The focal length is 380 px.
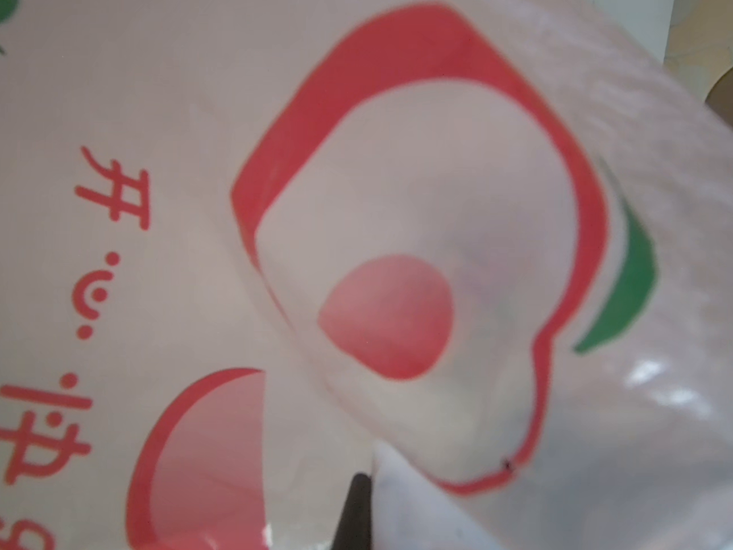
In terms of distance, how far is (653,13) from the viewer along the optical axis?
52.6cm

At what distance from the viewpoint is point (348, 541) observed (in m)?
0.067

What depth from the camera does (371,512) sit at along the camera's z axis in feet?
0.250

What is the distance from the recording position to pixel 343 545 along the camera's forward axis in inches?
2.58
